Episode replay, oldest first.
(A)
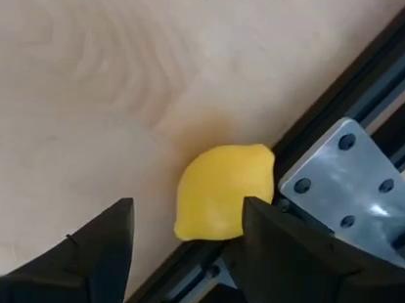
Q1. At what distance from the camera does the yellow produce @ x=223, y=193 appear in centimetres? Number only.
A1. 14.8

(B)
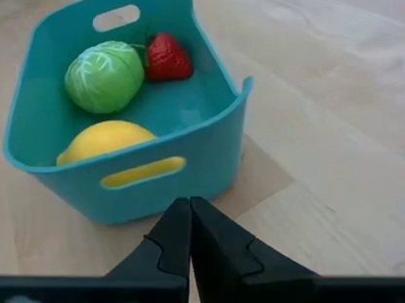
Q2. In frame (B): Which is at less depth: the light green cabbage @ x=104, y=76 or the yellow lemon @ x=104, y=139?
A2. yellow lemon

